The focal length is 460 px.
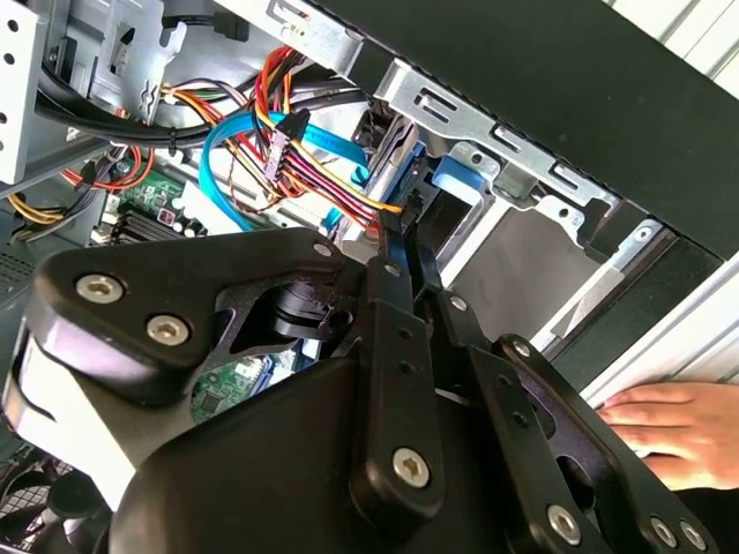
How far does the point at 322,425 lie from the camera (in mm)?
74

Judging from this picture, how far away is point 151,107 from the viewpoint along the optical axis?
0.24 m

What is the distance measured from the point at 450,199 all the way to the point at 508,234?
5.71 inches

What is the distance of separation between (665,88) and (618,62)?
15mm

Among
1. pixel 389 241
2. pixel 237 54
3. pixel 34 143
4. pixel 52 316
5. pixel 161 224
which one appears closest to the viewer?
pixel 52 316

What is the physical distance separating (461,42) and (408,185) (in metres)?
0.05

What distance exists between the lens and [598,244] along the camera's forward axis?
0.482ft

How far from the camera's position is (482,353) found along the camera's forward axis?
0.10 metres

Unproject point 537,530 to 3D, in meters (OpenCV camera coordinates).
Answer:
(0.024, 0.036, 0.064)

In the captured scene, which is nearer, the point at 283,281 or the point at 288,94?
the point at 283,281

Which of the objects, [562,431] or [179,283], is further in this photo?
[562,431]

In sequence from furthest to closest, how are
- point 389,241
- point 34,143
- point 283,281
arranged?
point 34,143
point 389,241
point 283,281

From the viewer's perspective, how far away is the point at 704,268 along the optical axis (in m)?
0.14

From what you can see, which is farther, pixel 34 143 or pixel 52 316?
pixel 34 143

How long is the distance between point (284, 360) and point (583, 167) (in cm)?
29.9

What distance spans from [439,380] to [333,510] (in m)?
0.05

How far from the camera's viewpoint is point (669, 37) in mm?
263

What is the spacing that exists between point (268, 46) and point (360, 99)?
0.09 metres

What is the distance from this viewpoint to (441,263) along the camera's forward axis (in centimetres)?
17.4

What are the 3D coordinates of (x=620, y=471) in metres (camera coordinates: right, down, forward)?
(0.050, 0.039, 0.089)

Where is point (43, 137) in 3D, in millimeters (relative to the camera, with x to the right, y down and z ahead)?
(-160, -67, 222)

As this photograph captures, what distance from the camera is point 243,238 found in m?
0.10

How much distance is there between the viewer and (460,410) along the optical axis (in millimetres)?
92
